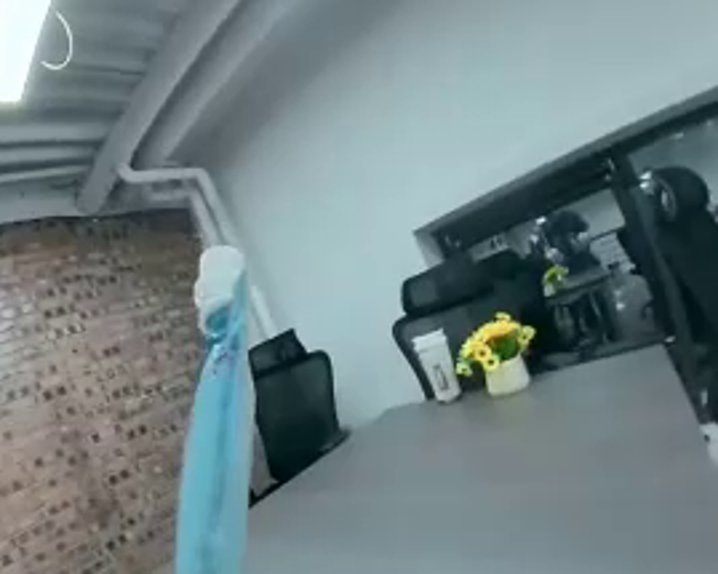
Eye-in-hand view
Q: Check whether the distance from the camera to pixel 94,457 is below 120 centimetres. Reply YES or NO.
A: NO.
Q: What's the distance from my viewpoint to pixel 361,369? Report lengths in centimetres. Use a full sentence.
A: Looking through the camera, pixel 361,369 is about 222.2 centimetres away.
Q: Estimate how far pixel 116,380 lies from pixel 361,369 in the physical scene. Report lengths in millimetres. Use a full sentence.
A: In the real scene, pixel 361,369 and pixel 116,380 are separated by 1333 millimetres, point to point.
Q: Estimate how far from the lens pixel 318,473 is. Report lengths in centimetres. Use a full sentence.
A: Looking through the camera, pixel 318,473 is about 85.7 centimetres away.
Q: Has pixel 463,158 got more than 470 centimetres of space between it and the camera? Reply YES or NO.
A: NO.
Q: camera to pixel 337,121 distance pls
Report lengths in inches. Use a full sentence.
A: Measured from the camera, pixel 337,121 is 83.7 inches away.
